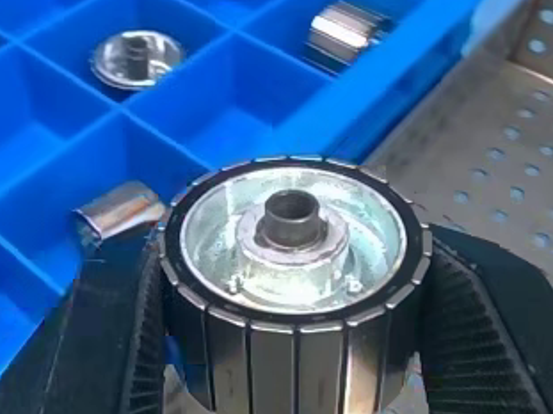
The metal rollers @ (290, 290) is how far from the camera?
0.085 meters

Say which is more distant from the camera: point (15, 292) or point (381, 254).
Point (15, 292)

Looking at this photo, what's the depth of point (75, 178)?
0.215 meters

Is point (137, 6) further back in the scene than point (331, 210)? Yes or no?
Yes

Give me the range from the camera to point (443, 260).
0.086 meters

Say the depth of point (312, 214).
0.087 meters

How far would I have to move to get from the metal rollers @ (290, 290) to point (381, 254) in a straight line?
0.014 meters

